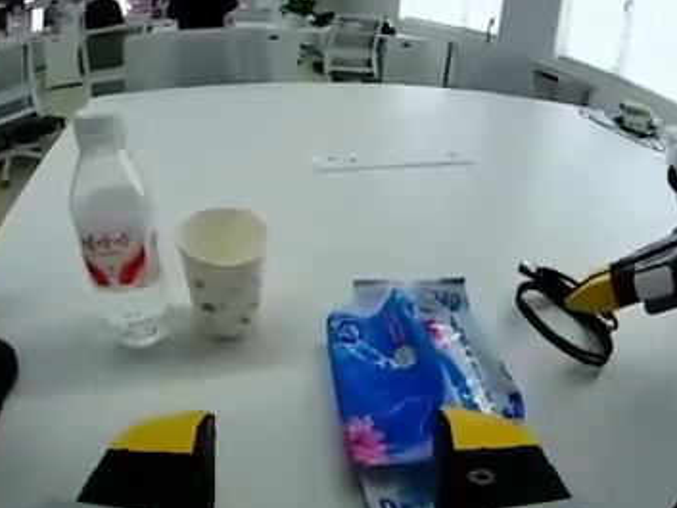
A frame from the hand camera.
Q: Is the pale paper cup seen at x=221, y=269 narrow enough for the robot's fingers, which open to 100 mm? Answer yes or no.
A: Yes.
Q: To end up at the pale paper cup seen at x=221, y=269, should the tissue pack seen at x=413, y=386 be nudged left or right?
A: Left.
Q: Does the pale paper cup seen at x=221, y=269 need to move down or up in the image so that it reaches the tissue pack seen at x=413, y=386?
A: Down.
